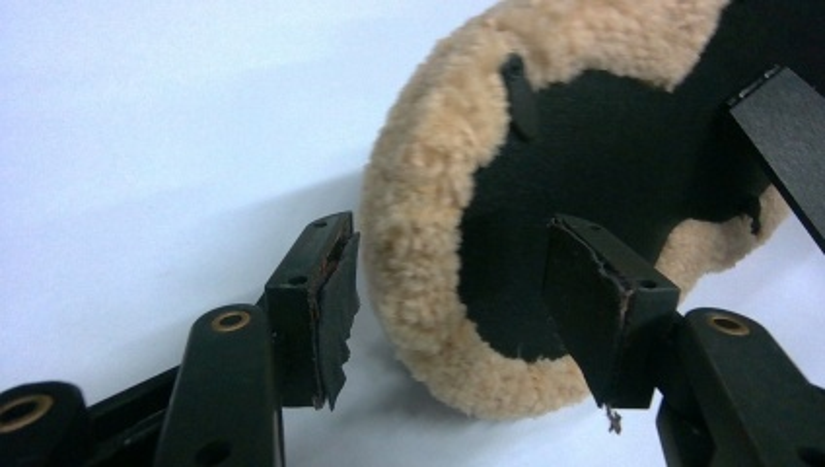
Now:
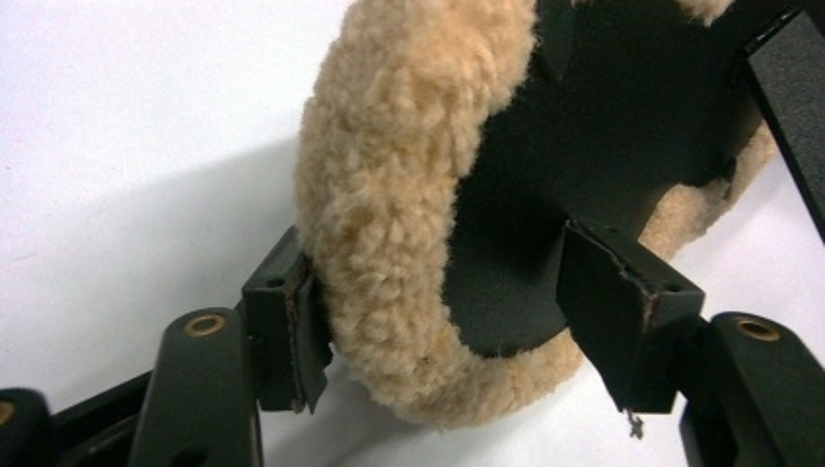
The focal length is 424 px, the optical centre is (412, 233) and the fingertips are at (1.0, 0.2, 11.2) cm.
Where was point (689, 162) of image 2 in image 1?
[695, 200]
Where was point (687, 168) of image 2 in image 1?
[695, 205]
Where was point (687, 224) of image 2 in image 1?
[703, 254]
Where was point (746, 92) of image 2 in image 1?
[741, 138]
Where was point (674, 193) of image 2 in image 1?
[683, 226]
